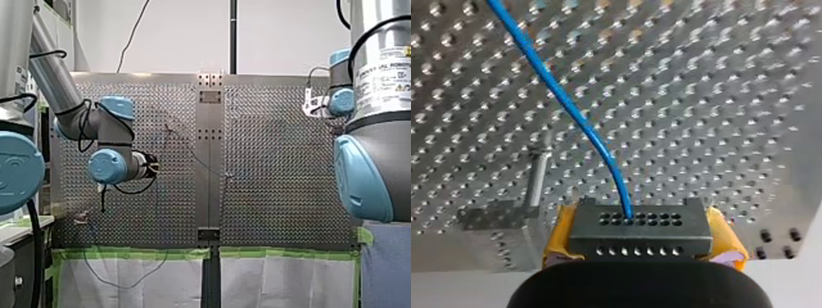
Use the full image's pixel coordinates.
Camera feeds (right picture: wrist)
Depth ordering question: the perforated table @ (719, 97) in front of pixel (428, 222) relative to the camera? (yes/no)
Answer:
Yes.
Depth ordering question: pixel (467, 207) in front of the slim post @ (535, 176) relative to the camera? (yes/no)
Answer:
No.
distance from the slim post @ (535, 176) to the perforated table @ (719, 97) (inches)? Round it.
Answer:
6 in.
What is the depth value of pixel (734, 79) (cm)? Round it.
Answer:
28 cm.
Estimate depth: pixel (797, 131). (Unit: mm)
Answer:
306 mm.
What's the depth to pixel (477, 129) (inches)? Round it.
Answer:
12 in.
